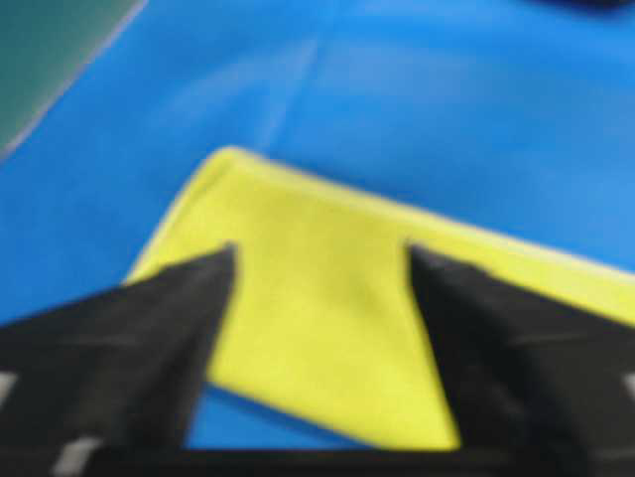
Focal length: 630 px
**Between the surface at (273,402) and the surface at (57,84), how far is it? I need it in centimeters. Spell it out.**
thirty centimetres

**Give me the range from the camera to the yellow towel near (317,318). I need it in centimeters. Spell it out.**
thirty-five centimetres

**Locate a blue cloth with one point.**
(446,119)

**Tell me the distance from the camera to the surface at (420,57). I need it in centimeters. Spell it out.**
fifty centimetres

